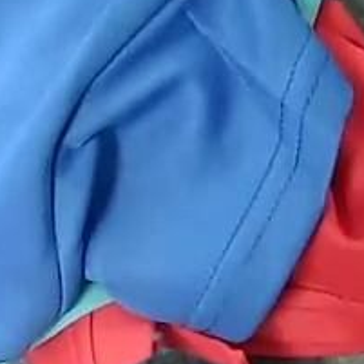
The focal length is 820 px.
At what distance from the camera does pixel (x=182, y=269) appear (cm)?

It's about 21.5 centimeters away.

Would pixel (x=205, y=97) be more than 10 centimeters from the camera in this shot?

Yes

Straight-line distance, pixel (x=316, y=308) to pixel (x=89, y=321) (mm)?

About 64 millimeters apart.

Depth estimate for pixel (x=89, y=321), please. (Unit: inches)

Roughly 8.8 inches.

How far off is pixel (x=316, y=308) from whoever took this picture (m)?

That's 0.228 meters.

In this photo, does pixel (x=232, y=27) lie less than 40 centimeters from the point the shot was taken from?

Yes

